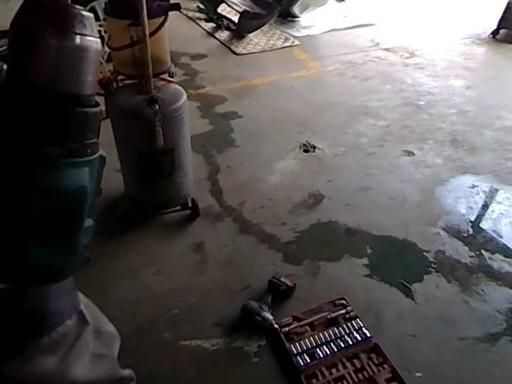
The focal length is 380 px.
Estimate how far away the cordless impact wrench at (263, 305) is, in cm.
174.5
